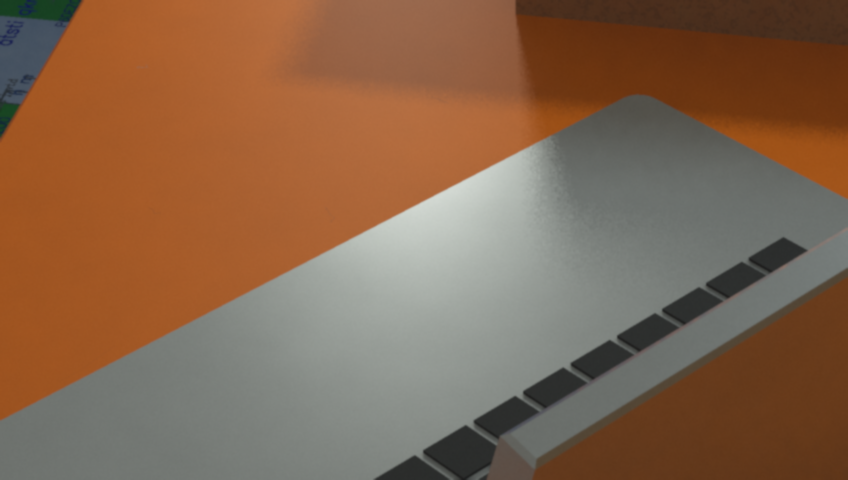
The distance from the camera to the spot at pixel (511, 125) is 85.1 centimeters.
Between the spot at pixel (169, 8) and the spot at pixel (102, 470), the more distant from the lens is the spot at pixel (169, 8).
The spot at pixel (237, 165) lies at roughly 83.1 centimeters from the camera.
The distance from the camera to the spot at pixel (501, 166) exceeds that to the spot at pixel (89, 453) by 11.7 centimeters.
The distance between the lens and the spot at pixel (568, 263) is 76.5 centimeters.
